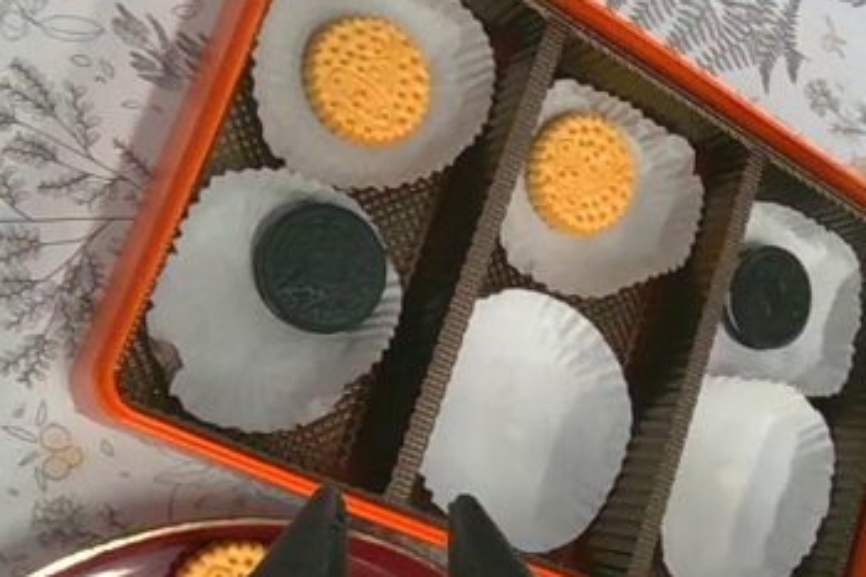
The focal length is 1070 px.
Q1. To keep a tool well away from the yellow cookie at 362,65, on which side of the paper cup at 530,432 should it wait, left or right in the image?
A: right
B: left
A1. A

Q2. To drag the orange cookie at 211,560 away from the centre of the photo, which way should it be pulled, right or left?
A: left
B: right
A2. A

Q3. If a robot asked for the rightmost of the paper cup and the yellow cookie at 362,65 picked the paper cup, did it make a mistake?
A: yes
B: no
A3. B

